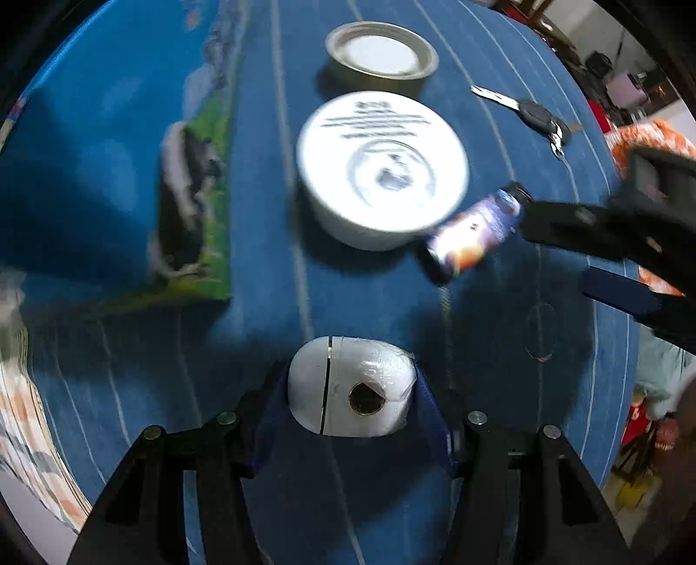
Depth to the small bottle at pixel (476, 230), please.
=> 12.4 cm
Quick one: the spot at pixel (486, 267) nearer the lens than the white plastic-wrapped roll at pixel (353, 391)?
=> no
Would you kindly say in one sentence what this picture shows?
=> The picture shows a robotic gripper at a white rounded object over a blue striped surface, with a tub, a tin, a small bottle, a key and a colourful carton nearby.
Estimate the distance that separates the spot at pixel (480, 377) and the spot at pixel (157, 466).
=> 15.7 cm
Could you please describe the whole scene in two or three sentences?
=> A black two-fingered gripper is around a white, rounded object with a dark line and a dark round spot on it, above a blue surface with pale stripes. Also on the surface are a white round tub with printing on its lid, a small round tin, a small bottle with a colourful label, a key and a large blue and green carton. Assorted household things can be seen in the background at the right.
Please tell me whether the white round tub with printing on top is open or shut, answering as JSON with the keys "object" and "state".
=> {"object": "white round tub", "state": "shut"}
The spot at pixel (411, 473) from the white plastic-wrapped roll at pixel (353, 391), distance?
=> 8.9 cm
